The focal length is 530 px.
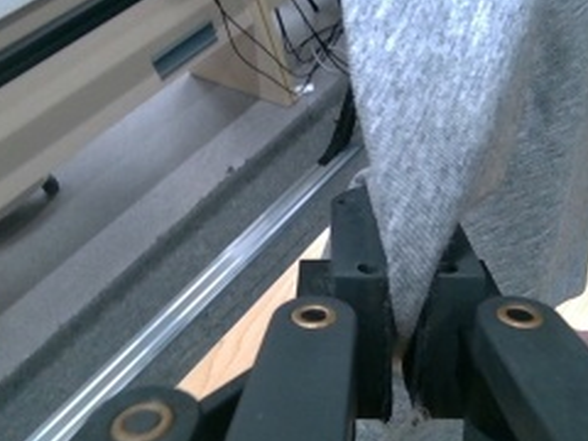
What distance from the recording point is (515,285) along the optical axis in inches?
6.50

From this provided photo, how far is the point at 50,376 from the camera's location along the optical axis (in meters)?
1.311

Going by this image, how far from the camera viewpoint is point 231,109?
186.3cm

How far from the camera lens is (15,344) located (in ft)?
4.616

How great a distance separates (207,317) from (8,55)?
0.714m

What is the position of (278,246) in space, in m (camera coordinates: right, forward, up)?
(-0.038, 1.392, -0.065)

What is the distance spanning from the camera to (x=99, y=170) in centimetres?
182.2

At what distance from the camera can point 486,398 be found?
0.072 m

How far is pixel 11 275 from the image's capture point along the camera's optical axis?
1588 millimetres

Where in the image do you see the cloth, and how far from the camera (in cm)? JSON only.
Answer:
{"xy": [486, 67], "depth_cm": 7.7}

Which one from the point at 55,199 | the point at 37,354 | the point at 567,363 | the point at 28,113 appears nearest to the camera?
the point at 567,363

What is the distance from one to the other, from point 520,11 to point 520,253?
10.2 cm

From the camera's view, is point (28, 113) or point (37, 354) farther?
point (37, 354)

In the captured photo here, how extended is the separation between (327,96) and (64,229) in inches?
36.31

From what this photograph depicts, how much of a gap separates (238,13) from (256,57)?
0.650 ft

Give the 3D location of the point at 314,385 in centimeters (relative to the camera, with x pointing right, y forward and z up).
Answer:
(0.2, 6.1, -1.9)

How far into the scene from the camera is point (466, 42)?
0.077m
